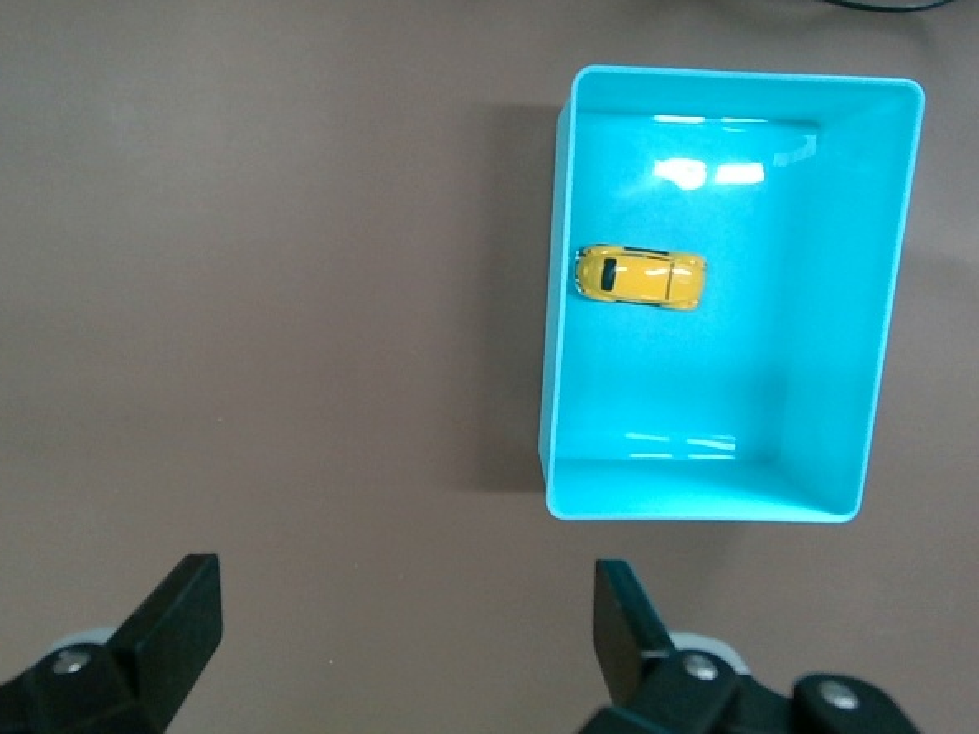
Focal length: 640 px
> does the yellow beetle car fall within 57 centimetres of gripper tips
yep
